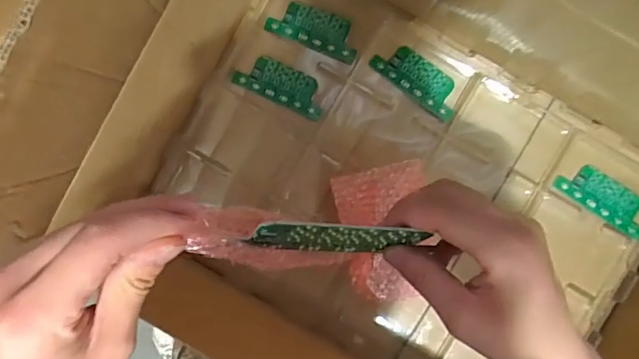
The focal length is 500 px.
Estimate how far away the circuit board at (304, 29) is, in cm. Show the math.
Opposite edges: (267, 17), (356, 54)
Actual size ~ 13.8 cm
Apparent size = sqrt((356 - 267)**2 + (54 - 17)**2) = 96 px
Depth = focal length * actual size / apparent size = 500 * 13.8 / 96 = 71.9 cm
